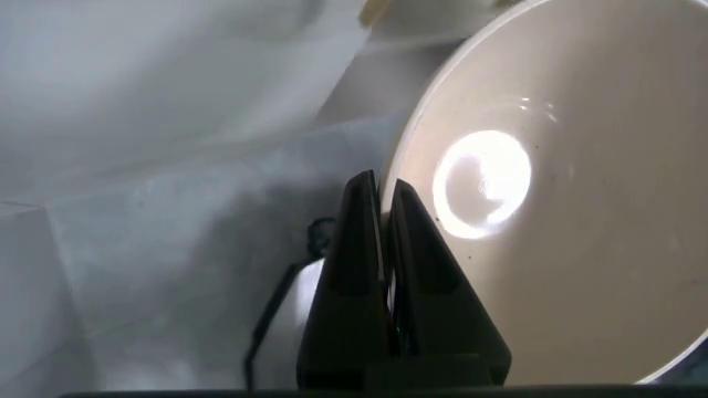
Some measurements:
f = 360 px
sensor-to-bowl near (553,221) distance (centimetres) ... 19
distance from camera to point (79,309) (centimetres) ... 61
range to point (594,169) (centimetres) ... 18
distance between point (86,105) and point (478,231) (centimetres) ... 28
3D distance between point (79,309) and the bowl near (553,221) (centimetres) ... 74
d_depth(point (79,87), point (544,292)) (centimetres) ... 6
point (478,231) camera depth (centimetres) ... 19
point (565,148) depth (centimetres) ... 18
